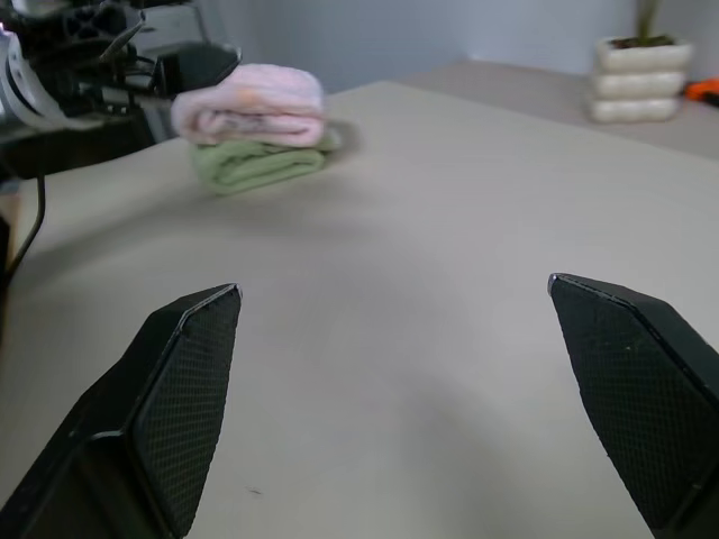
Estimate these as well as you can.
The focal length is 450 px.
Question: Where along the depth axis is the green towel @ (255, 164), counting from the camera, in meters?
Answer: 0.471

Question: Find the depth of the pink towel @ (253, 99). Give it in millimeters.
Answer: 450

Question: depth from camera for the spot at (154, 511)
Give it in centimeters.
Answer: 6.1

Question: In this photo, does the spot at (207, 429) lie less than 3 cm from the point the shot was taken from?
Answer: no

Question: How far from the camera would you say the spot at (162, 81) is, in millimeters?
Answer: 289

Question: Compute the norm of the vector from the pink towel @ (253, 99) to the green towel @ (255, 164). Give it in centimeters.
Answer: 6.5

